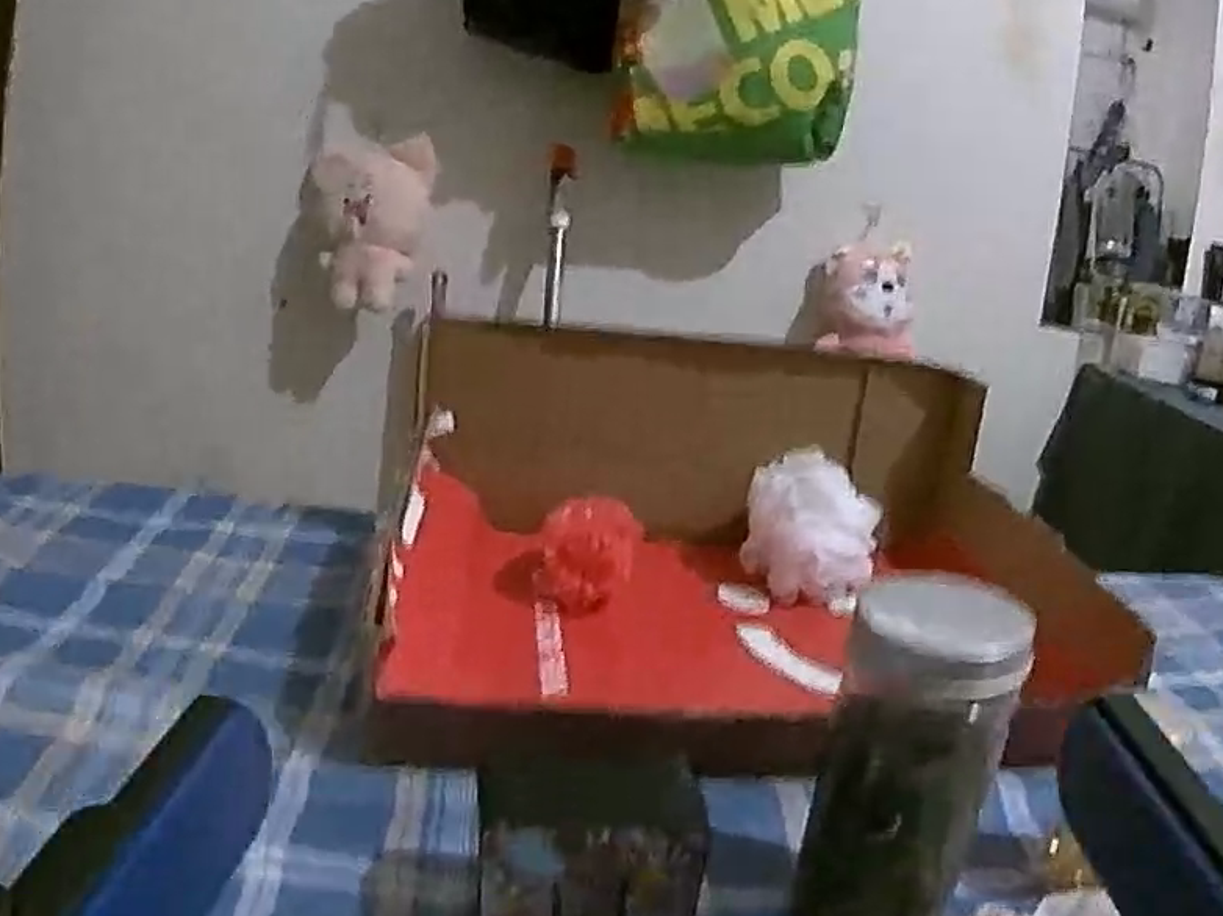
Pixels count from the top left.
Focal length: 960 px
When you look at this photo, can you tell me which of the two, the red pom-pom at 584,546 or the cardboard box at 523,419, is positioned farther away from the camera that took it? The cardboard box
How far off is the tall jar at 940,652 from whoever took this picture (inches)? 10.1 in
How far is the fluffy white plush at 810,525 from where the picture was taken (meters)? 0.556 m
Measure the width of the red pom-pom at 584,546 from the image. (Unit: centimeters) 5.1 cm
